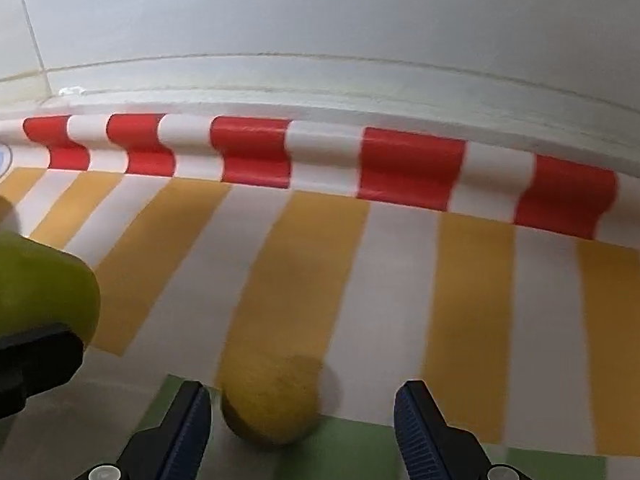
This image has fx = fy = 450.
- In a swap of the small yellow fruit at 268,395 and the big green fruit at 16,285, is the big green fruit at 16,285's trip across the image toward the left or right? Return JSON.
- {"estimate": "right"}
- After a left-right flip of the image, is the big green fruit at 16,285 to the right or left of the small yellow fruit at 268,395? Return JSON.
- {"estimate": "right"}
